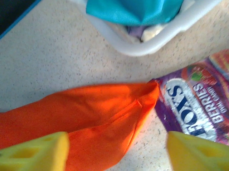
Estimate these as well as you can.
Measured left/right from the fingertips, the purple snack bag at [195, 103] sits 4.1 inches to the right.
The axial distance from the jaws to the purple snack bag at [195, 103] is 3.4 inches.
